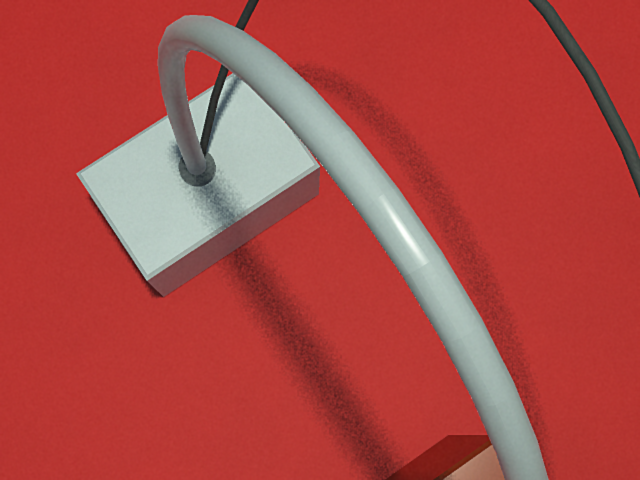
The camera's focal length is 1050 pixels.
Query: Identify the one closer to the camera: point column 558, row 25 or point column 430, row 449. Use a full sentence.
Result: Out of point column 558, row 25 and point column 430, row 449, closest to the camera is point column 558, row 25.
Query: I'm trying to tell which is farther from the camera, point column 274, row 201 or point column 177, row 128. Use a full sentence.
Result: Of point column 274, row 201 and point column 177, row 128, the more remote from the camera is point column 274, row 201.
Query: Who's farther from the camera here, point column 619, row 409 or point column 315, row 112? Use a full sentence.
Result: Ranking point column 619, row 409 and point column 315, row 112 by depth, the farther comes out as point column 619, row 409.
